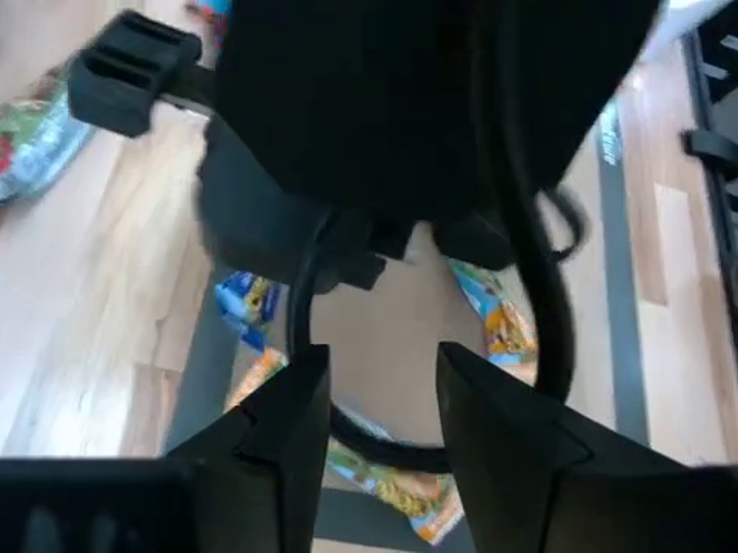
**Pixel (113, 42) is how far from the camera (cm)? Tell me briefly.**
17.4 cm.

**Between pixel (712, 31) and pixel (394, 165), which is further from where the shot was taken? Tell me briefly.**
Pixel (712, 31), by depth.

**Say the depth of pixel (22, 198). [cm] Tell me briefly.**
27.2 cm.

**Checking: how far is pixel (163, 335) from pixel (394, 165) (cm)? Tell me briefly.**
Around 22.1 cm.

**Please tell me the depth of pixel (337, 506) as seen from the camera. [cm] Tell me briefly.**
Its depth is about 26.5 cm.

**camera to pixel (163, 335) distance pls
[cm] Tell me briefly.**
Its depth is about 27.0 cm.

**dist pixel (113, 42) to pixel (28, 375) (cm)? Tell me briefly.**
Estimated: 17.2 cm.

